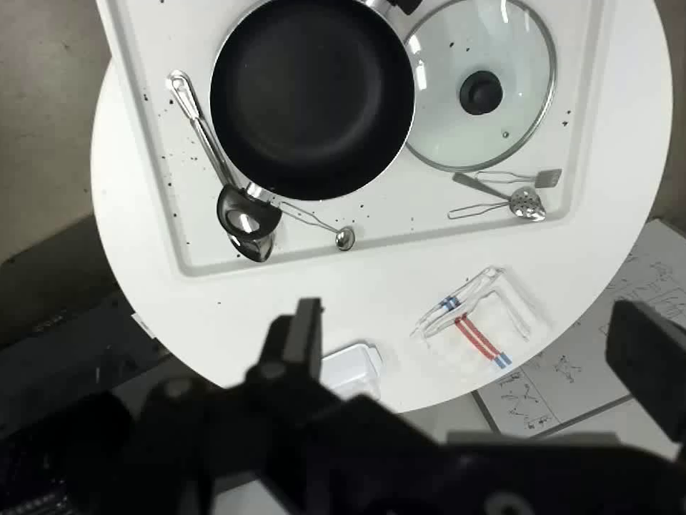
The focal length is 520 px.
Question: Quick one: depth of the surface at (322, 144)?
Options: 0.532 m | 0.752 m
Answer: 0.752 m

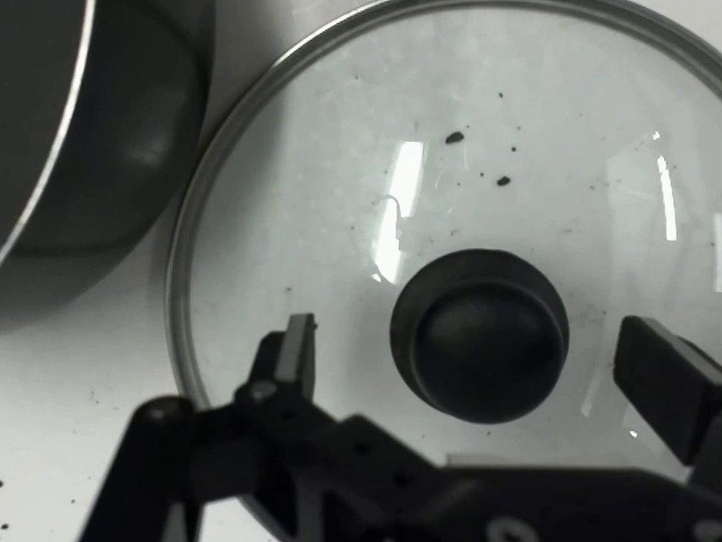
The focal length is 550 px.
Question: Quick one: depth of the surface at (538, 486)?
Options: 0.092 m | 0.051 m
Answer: 0.092 m

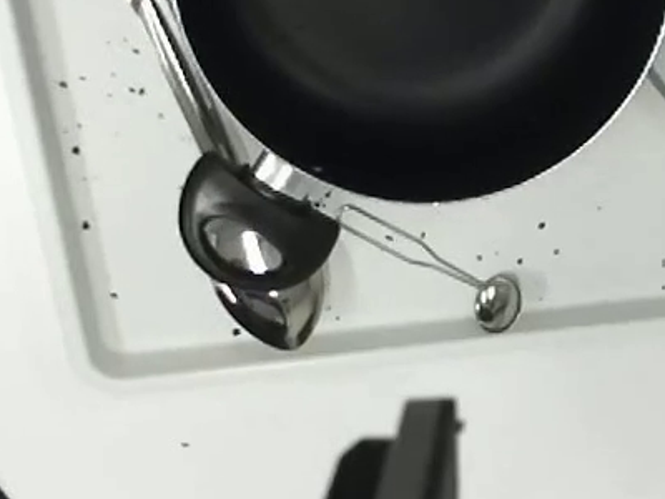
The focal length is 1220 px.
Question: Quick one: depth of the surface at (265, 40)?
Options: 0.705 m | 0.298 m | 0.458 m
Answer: 0.705 m

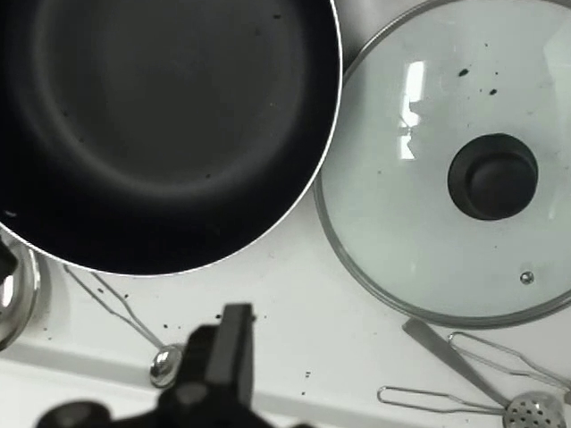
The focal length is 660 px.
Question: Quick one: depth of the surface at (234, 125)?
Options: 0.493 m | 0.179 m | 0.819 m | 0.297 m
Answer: 0.493 m

